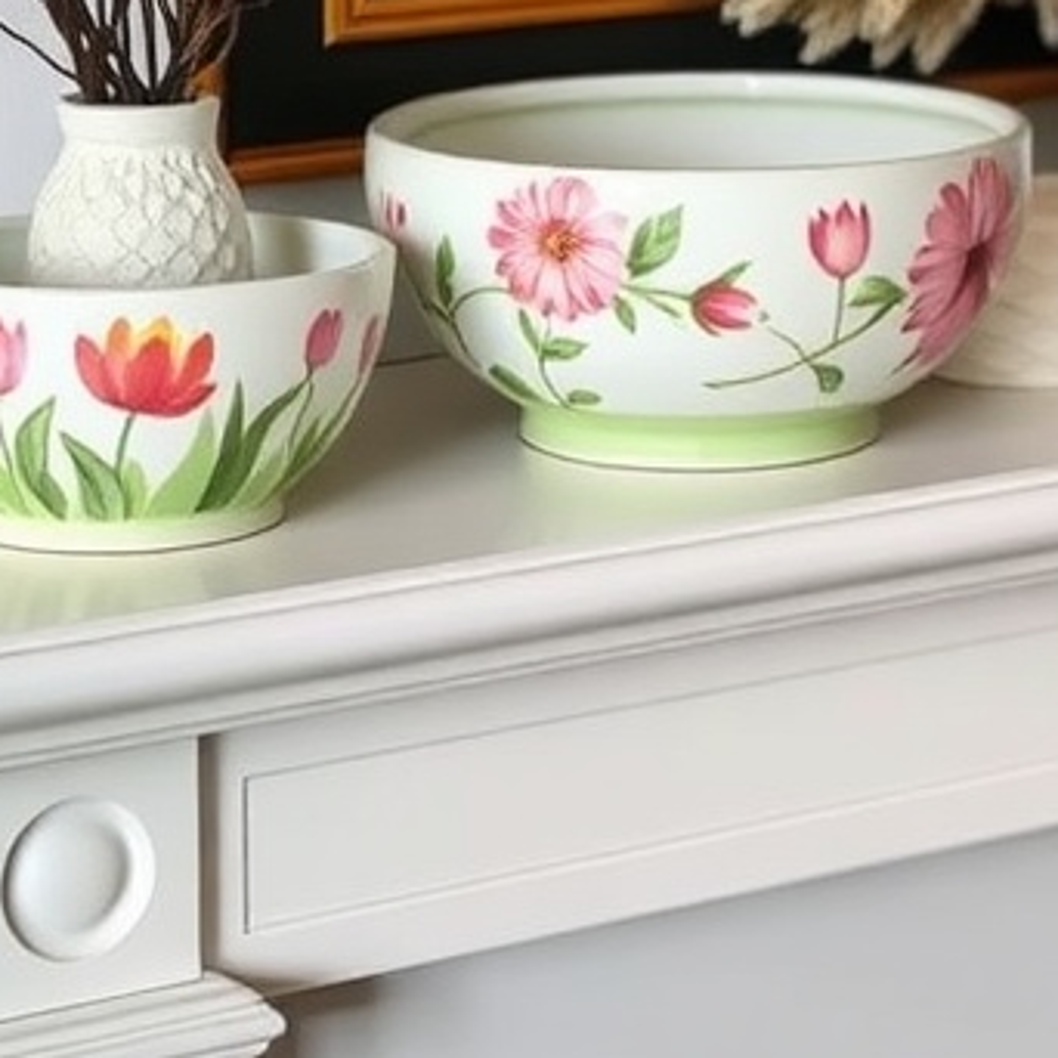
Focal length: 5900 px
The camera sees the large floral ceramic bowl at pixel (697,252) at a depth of 2.2 m.
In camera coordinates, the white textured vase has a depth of 2.2 m.
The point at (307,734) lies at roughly 2.2 m from the camera.
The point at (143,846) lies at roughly 2.1 m from the camera.
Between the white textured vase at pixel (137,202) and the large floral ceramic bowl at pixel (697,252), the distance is 0.2 m.
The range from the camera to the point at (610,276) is 2.2 m.
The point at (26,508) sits 2.2 m from the camera.
